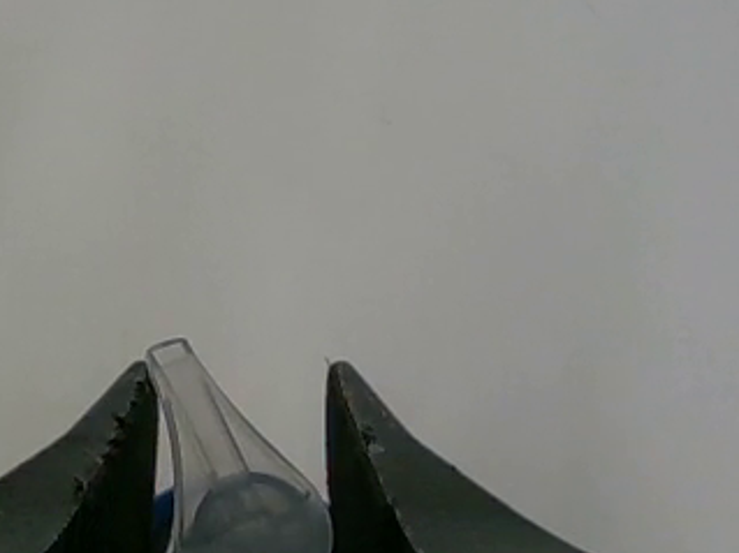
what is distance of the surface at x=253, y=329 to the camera 335 mm
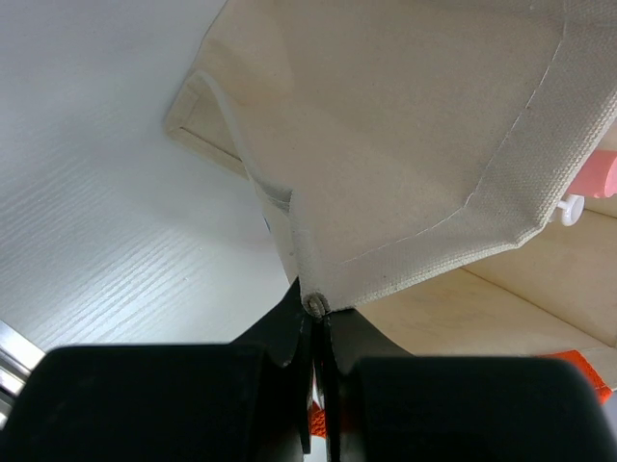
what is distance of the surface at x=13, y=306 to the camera 235 mm
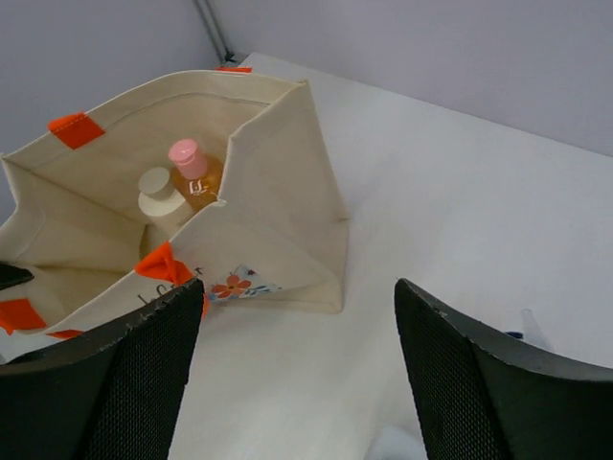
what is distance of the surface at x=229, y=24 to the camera 773 mm
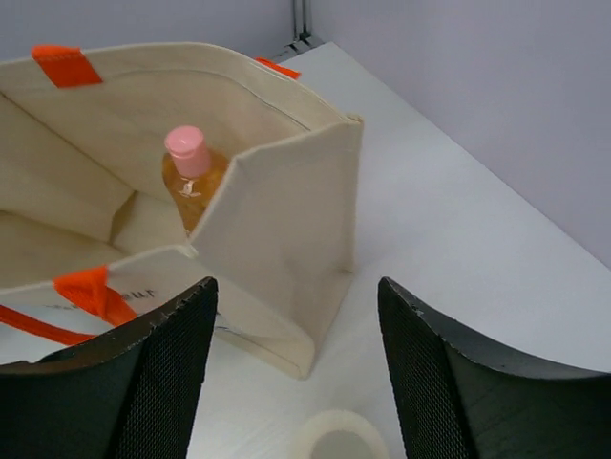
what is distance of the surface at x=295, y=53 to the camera 725 mm
